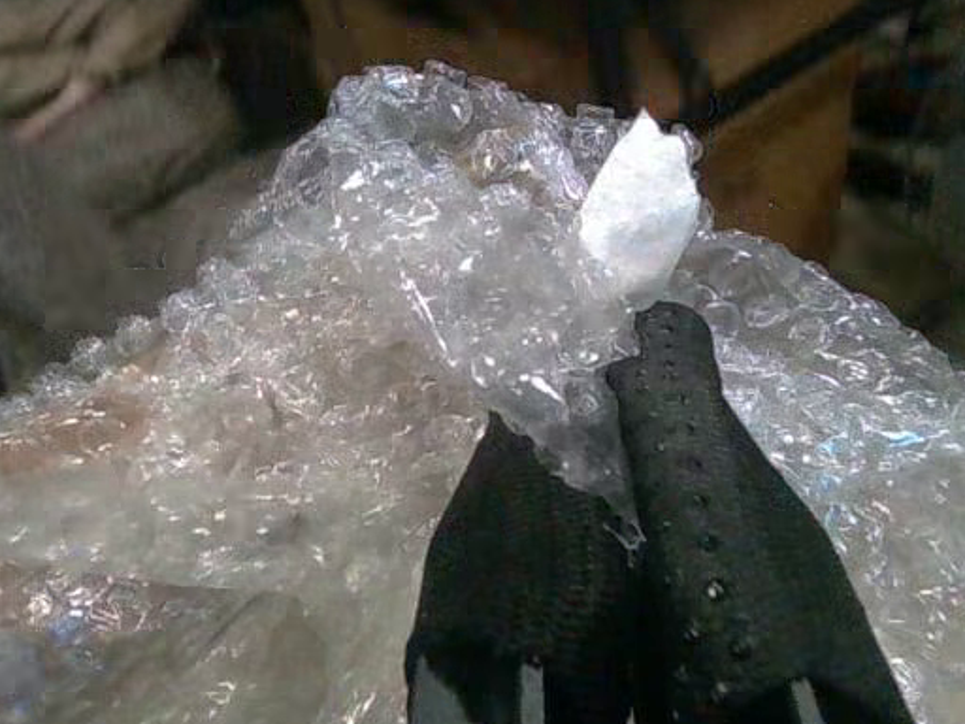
the small white scrap aperture needed	0.5 inches
straight-line distance the bubble wrap at column 240, row 464 to the small white scrap at column 637, row 215	2.6 inches
distance from camera to the small white scrap	3.3 inches
the bubble wrap at column 240, row 464 observed depth	4.2 inches
